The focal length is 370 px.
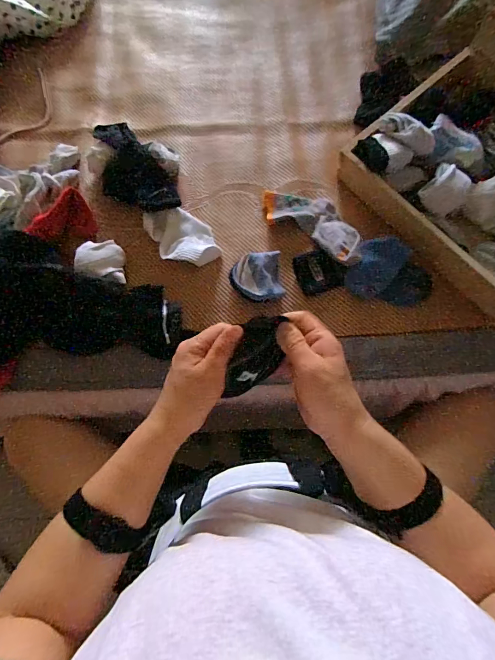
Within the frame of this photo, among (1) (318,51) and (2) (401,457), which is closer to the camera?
(2) (401,457)

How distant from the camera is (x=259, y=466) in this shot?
49.5 cm

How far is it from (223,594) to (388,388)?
1.529ft

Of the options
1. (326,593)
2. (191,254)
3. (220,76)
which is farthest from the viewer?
(220,76)

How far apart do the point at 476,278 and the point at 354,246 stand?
179mm

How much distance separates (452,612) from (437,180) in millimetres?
559

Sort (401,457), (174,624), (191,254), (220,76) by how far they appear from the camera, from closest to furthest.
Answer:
(174,624) → (401,457) → (191,254) → (220,76)

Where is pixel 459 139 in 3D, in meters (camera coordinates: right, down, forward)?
(0.336, -0.305, 0.583)

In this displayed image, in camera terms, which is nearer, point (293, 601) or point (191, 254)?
point (293, 601)

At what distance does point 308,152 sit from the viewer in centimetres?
69.4

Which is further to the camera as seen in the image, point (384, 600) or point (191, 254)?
point (191, 254)

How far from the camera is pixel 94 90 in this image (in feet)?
2.417

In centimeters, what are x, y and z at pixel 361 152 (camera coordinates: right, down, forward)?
(18.8, -29.6, 60.4)

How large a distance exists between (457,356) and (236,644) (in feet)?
1.685

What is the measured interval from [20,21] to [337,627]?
1.073 meters

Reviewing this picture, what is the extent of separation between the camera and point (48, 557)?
0.314m

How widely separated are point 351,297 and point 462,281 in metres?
0.161

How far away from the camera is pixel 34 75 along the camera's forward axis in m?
0.753

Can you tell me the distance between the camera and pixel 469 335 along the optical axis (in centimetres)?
56.9

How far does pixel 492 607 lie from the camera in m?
0.300

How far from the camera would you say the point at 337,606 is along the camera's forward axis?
0.773ft

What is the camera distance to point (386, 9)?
0.733 meters

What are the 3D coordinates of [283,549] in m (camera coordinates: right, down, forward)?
(0.026, 0.157, 0.275)
